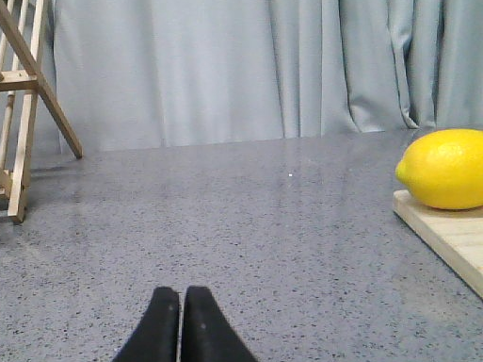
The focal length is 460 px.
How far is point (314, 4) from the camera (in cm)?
68.9
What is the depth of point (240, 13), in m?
0.708
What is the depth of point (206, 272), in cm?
35.9
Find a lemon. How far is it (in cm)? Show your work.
Location: (440, 168)
Edge pixels: (439, 131), (439, 207)
Apparent size = 207 − 131 = 76 px
Actual size ≈ 6.0 cm
Distance = focal length × actual size / apparent size = 460 × 6.0 / 76 = 36.3 cm
